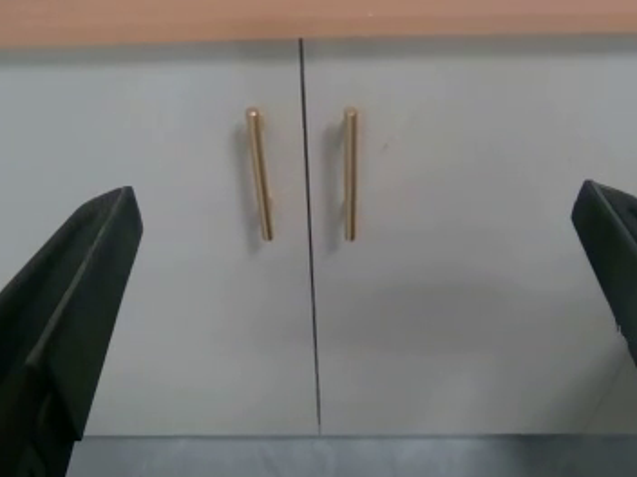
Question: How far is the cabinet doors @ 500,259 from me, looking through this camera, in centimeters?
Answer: Approximately 63 cm.

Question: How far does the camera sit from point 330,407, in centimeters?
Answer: I'd say 84 cm.

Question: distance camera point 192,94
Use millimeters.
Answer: Point 192,94 sits about 482 mm away.

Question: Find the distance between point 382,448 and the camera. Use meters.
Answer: 0.98 m from the camera.

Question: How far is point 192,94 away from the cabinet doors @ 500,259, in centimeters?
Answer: That's roughly 36 cm.

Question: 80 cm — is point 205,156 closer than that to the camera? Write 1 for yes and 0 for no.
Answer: 1

